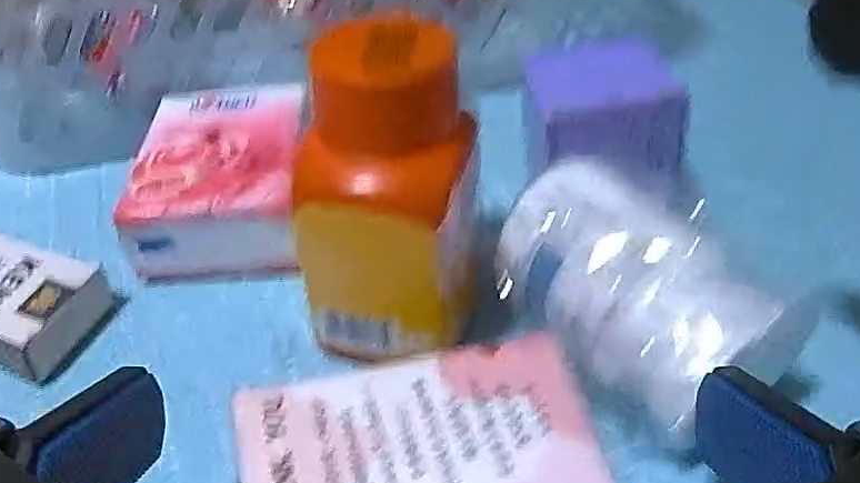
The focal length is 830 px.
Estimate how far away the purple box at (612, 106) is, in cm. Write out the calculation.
True size ≈ 4.2 cm
Edges: (525, 105), (687, 108)
Size in the image = sqrt((687 - 525)^2 + (108 - 105)^2) = 162 px
Depth = focal length * true size / size in the image = 830 * 4.2 / 162 = 21.5 cm
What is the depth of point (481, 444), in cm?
15.0
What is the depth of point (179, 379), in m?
0.20
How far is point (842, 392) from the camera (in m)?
0.19
